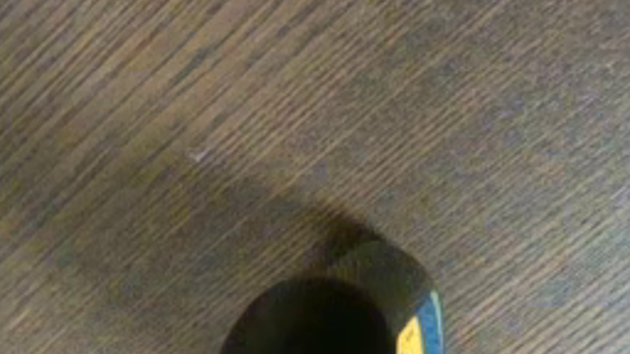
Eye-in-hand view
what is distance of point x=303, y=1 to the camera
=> 19.3 centimeters
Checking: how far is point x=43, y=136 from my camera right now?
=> 20.0 centimeters
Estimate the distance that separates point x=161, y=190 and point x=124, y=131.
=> 1.7 centimeters
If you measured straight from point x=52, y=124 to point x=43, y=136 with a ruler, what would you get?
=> 0.4 centimeters
